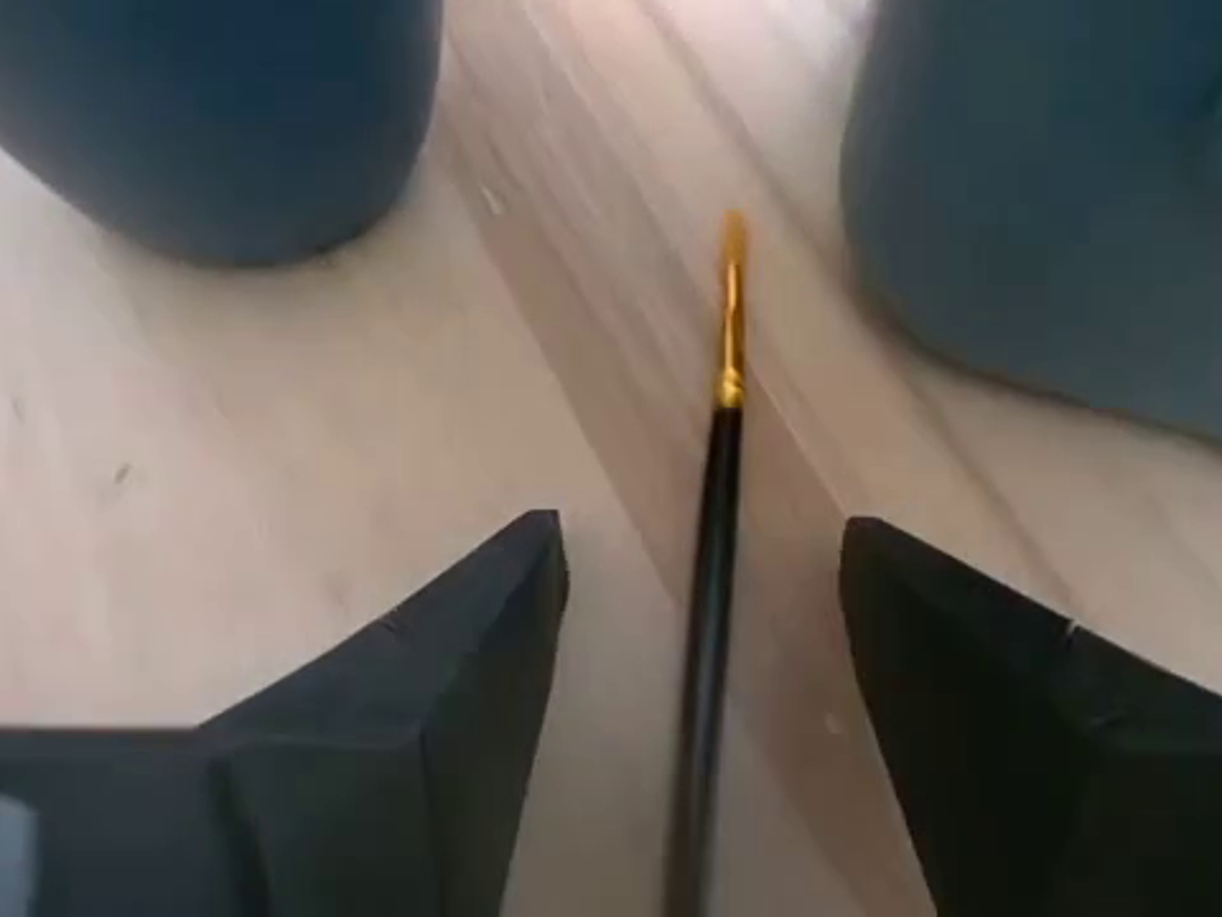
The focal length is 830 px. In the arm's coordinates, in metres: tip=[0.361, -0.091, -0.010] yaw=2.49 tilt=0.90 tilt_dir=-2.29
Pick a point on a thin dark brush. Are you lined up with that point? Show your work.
Thin dark brush: pixel (714, 551)
Where the gripper would land if it went straight down: (715, 602)
Gap right in the picture ≈ 0.000 m
Gap up in the picture ≈ 0.006 m
Picture right, in the arm's axes = (cos(yaw), sin(yaw)) = (cos(2.49), sin(2.49)) = (-0.795, 0.606)
Picture up, in the arm's axes = (-sin(yaw), cos(yaw)) = (-0.606, -0.795)
Move = gap right × picture right + gap up × picture up = 0.000 × (-0.795, 0.606) + 0.006 × (-0.606, -0.795) = (-0.004, -0.005) m
Target = tip + move = (0.361, -0.091) + (-0.004, -0.005) = (0.357, -0.096) m
Length of the move = √((-0.004)² + (-0.005)²) = 0.006 m
Lined up (within 0.02 m)? 0.006 < 0.02, so yes
